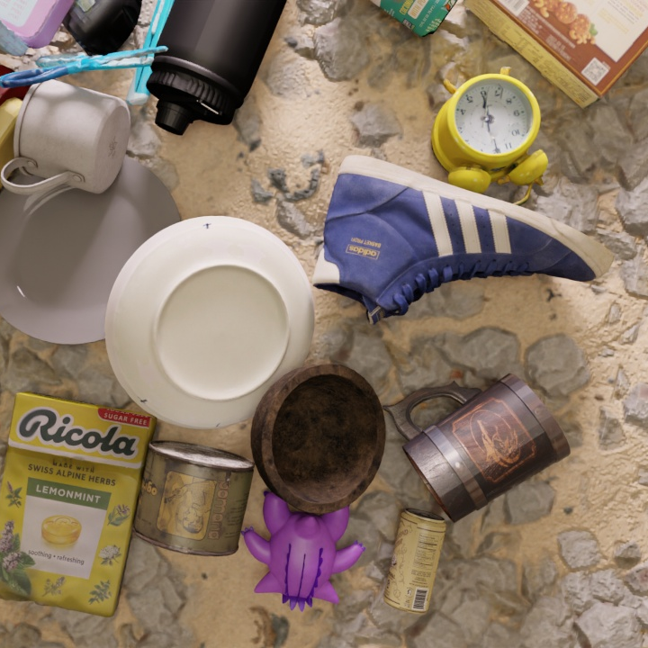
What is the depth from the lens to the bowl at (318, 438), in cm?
68.9
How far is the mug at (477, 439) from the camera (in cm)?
68.8
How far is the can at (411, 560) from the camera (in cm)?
70.1
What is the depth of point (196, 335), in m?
0.661
